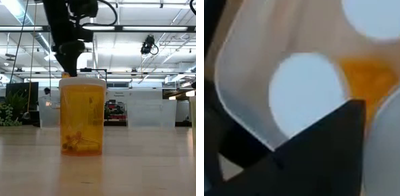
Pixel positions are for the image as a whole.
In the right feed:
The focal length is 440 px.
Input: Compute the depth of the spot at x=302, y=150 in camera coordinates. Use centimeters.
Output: Roughly 8 centimeters from the viewpoint.
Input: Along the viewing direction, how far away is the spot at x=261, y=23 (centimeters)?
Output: Roughly 32 centimeters.
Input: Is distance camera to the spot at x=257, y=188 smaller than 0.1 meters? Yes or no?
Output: Yes
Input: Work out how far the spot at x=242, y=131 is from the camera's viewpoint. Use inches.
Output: The camera is 12 inches from the spot at x=242, y=131.
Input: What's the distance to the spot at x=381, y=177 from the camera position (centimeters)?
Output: Approximately 10 centimeters.
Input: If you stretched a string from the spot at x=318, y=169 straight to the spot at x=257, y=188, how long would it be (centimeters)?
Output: Estimated: 1 centimeter.
